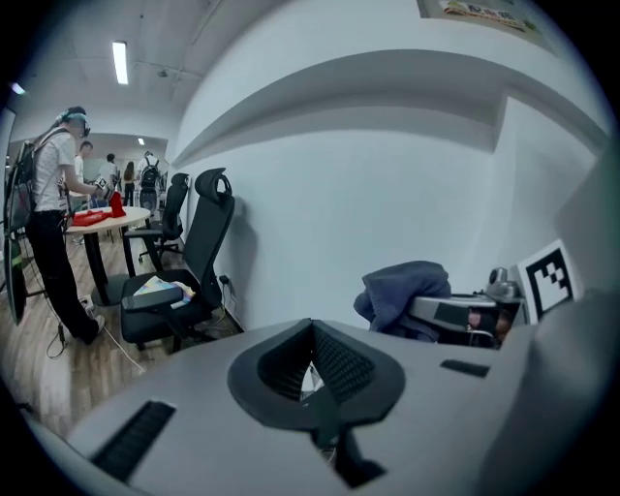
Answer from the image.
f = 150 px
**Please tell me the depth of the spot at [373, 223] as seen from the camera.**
Roughly 39.9 cm from the viewpoint.

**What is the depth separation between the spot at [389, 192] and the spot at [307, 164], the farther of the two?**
13.9 cm behind.

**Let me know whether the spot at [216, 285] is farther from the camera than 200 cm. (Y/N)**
N

